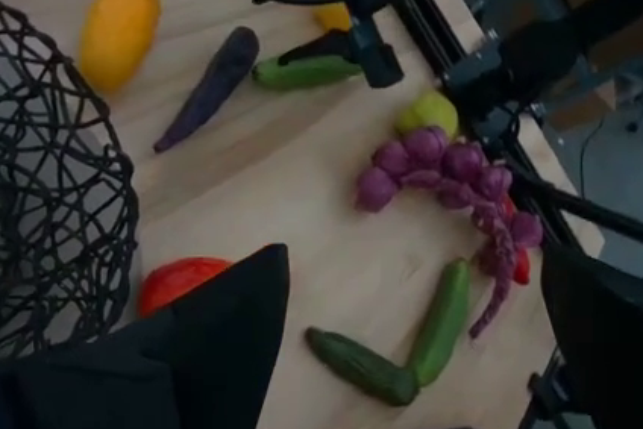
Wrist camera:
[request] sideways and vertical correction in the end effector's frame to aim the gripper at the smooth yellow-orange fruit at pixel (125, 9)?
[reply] 21.6 cm to the left / 5.3 cm up
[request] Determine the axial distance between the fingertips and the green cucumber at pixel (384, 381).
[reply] 28.9 cm
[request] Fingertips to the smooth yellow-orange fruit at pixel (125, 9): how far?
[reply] 39.3 cm
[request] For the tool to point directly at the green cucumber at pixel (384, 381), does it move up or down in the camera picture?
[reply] Down
